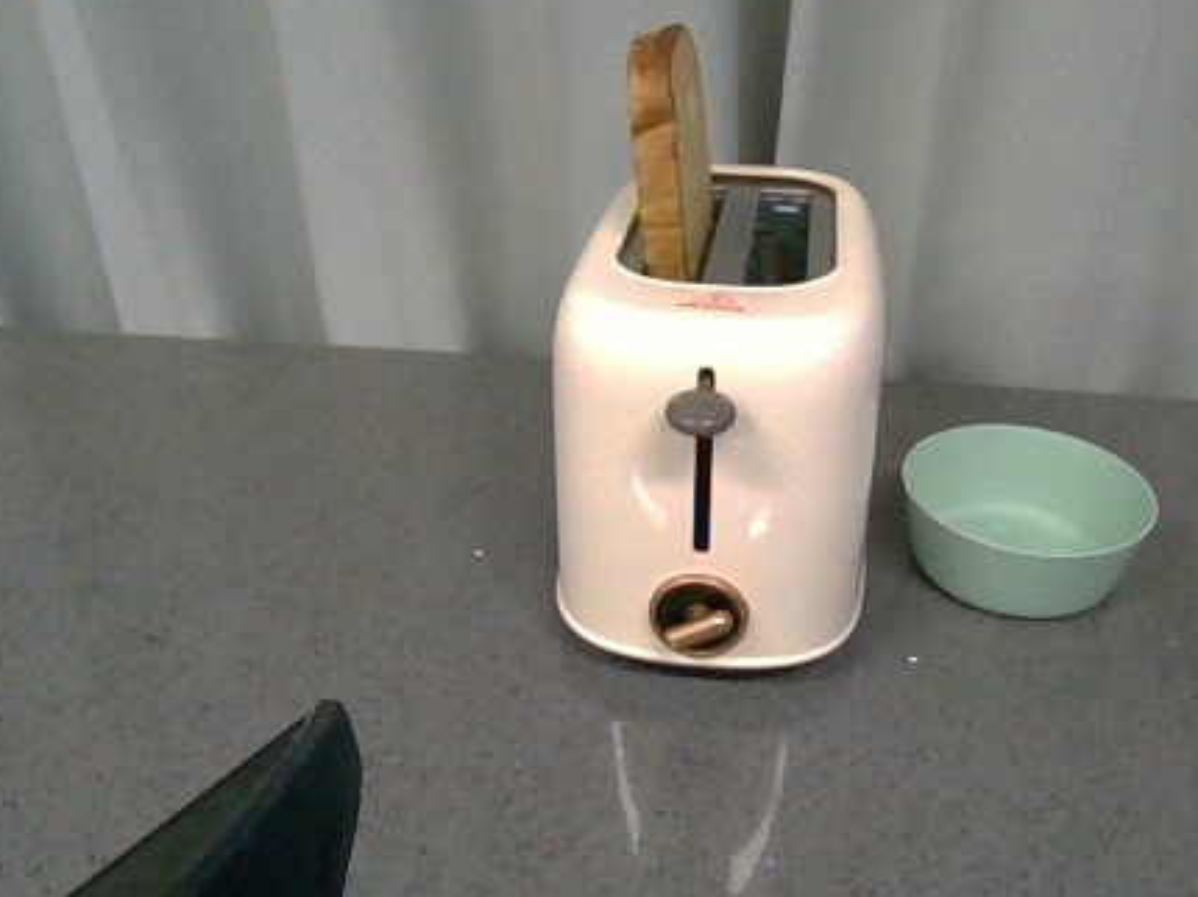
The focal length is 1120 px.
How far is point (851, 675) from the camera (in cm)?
48.4
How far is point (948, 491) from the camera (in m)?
0.585
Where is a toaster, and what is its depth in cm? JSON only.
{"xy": [714, 399], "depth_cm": 38.1}
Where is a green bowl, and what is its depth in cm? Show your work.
Pixel: (1032, 519)
Endpoints: (912, 520), (1154, 520)
Span in pixels = 1154 - 912 = 242 px
Physical span: about 11.5 cm
Distance from the camera = focal length * physical span / span in pixels = 1120 * 11.5 / 242 = 53.2 cm
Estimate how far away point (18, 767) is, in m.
0.427
